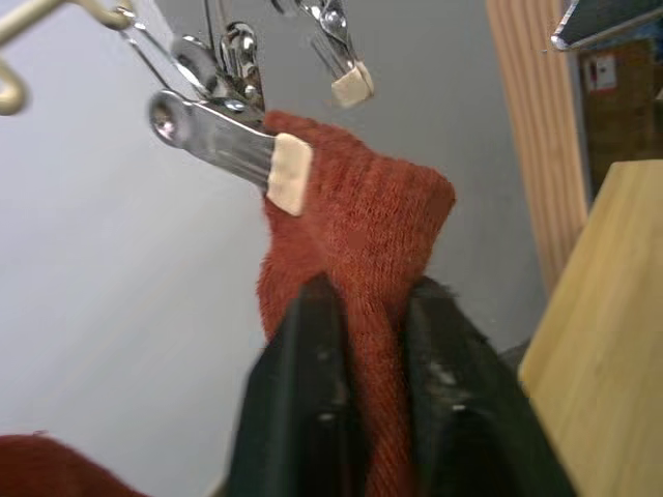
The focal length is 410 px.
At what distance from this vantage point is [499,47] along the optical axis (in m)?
0.30

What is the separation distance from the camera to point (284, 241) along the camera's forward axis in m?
0.11

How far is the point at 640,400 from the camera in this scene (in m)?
0.21

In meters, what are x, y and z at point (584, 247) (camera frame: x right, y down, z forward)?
(0.200, 0.001, 0.316)

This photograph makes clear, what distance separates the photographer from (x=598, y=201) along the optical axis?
0.36m

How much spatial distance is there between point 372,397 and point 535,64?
315 millimetres

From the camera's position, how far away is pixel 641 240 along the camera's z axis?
29.8 cm

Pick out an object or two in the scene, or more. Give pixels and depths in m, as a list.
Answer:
- clip (223, 140): 0.116 m

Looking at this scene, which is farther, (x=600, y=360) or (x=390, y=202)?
(x=600, y=360)

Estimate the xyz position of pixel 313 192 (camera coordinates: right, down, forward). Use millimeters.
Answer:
(-4, -13, 94)

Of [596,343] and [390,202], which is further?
[596,343]

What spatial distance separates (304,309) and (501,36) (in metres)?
0.31

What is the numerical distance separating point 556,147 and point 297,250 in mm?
310

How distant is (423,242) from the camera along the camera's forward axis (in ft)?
0.27

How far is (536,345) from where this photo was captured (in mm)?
261

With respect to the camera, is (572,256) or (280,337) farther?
(572,256)

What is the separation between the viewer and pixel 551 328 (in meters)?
0.27

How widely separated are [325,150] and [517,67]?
272 mm
